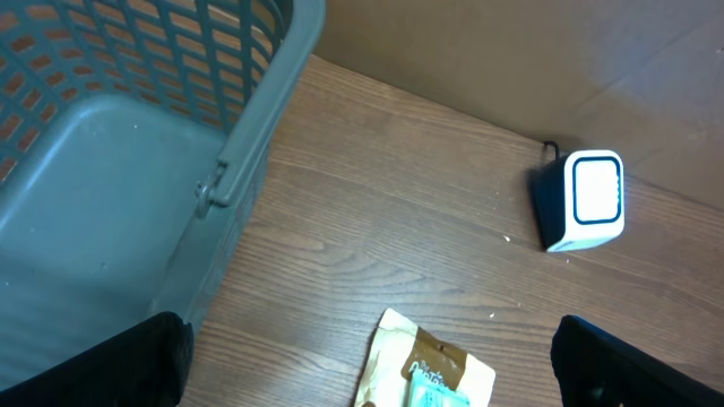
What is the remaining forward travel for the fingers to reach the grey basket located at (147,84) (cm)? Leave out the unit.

33.2

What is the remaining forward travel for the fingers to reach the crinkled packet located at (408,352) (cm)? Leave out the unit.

22.9

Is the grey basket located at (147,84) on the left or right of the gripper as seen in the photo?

left

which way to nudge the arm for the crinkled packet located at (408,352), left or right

right

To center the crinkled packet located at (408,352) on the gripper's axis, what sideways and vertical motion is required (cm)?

right 5.1, then down 26.1

